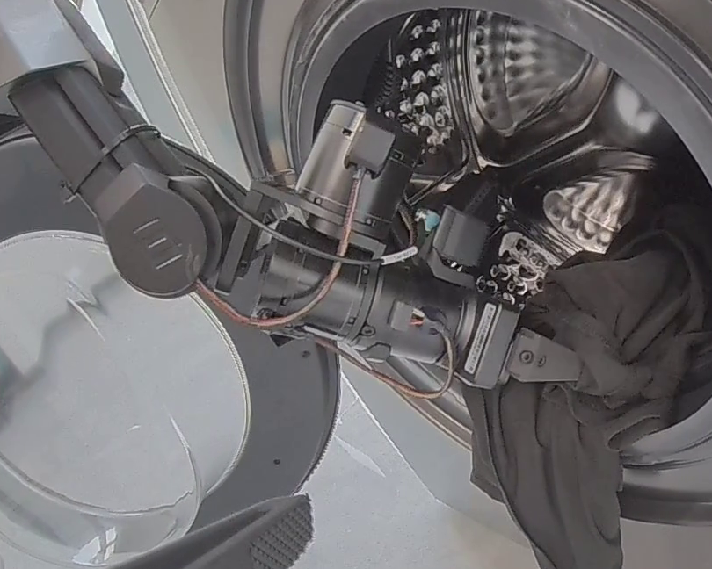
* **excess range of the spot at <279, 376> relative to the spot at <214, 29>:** 11.5 cm
